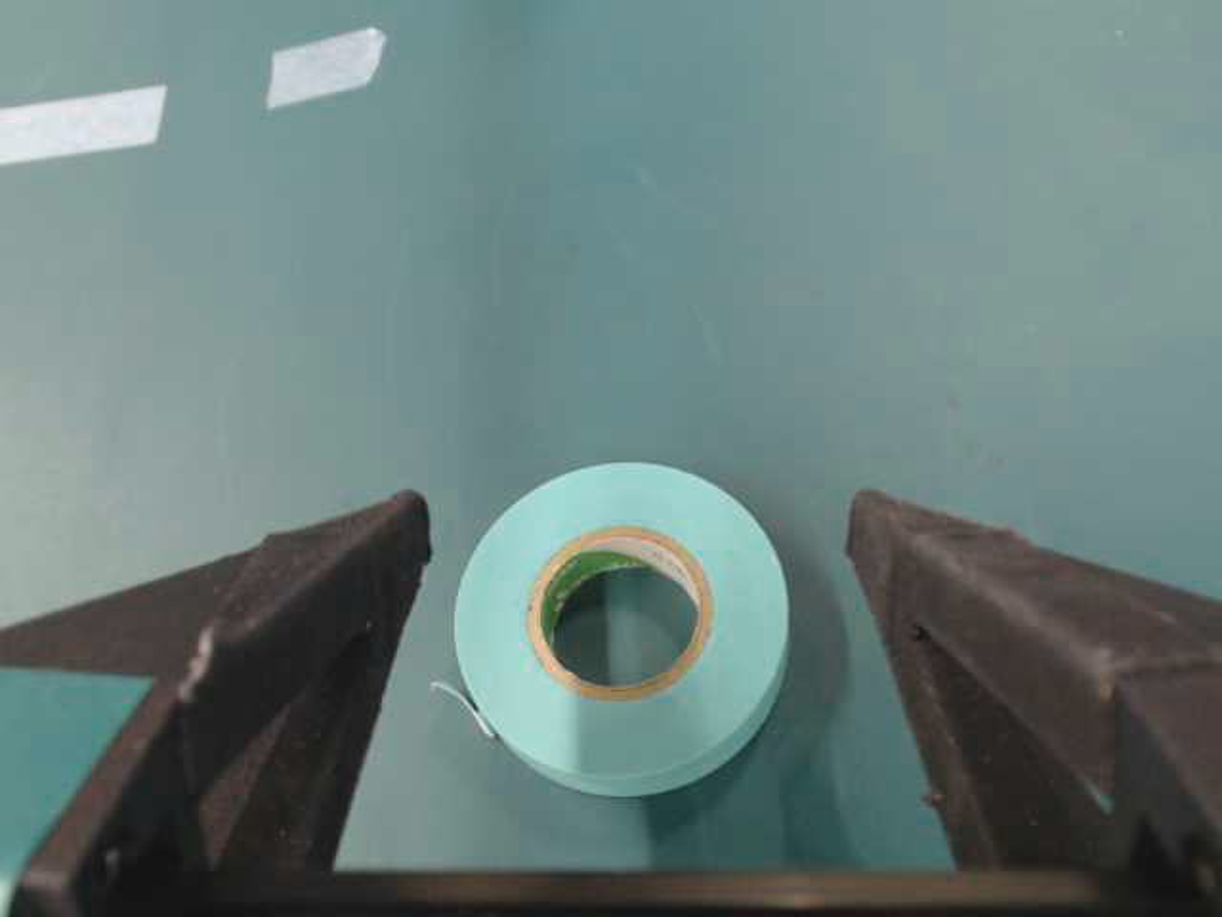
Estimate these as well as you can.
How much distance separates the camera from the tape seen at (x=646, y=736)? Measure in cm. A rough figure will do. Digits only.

19

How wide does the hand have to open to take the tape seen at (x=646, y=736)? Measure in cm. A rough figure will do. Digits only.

5

